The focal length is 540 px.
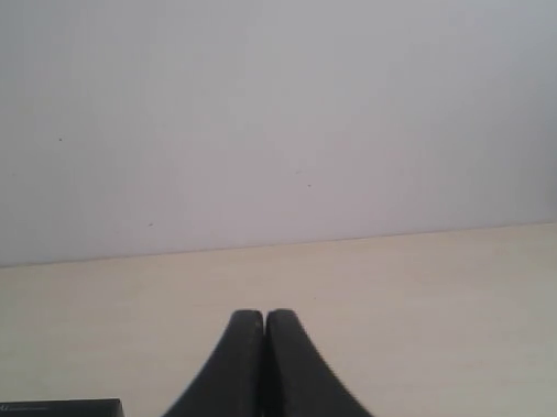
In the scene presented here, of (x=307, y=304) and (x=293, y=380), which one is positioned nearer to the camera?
(x=293, y=380)

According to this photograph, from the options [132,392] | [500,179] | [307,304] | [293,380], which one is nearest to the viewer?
[293,380]

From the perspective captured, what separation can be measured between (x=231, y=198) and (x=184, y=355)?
227 millimetres

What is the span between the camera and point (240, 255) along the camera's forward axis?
68.0cm

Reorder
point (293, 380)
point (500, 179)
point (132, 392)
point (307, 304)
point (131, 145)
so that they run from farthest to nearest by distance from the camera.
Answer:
1. point (500, 179)
2. point (131, 145)
3. point (307, 304)
4. point (132, 392)
5. point (293, 380)

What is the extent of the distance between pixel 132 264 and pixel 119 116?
186mm

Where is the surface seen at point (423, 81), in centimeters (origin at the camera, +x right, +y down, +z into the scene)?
(16.6, -14.6, 63.0)

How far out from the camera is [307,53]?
0.605 meters

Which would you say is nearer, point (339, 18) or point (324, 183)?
point (339, 18)

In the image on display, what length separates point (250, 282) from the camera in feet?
2.027

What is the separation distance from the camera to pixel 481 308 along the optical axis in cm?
55.0

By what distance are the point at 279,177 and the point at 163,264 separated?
0.180 meters

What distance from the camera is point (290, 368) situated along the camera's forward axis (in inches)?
3.56

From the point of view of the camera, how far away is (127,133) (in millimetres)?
625

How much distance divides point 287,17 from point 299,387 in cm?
55.6

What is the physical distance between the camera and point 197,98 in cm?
61.5

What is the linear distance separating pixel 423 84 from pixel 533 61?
0.126 metres

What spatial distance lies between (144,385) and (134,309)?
127 millimetres

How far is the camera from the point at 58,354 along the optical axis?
1.677ft

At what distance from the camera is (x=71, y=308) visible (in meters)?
0.587

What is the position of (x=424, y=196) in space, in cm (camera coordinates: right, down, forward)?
(18.4, -1.5, 69.3)

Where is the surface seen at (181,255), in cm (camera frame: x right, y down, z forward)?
(-12.5, 6.1, 69.2)

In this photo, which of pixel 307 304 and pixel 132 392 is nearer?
pixel 132 392
